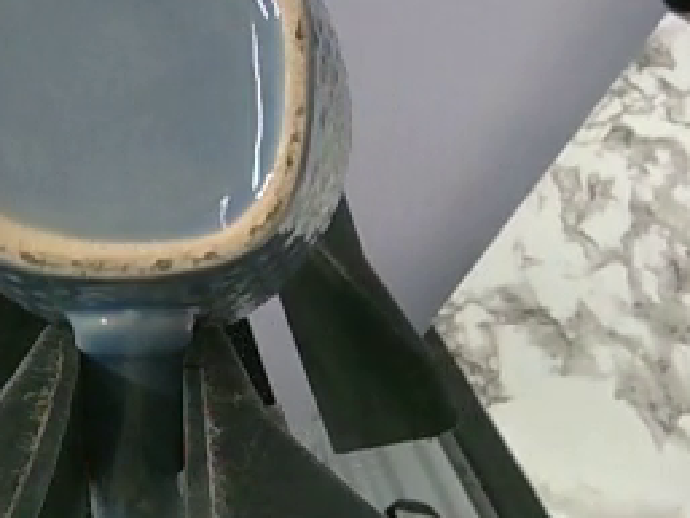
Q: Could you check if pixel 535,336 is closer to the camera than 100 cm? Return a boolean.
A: true
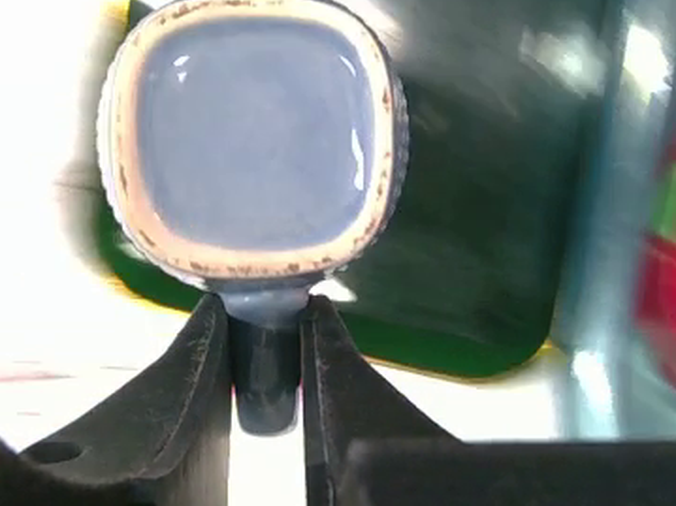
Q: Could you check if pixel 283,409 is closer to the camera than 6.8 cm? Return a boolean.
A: false
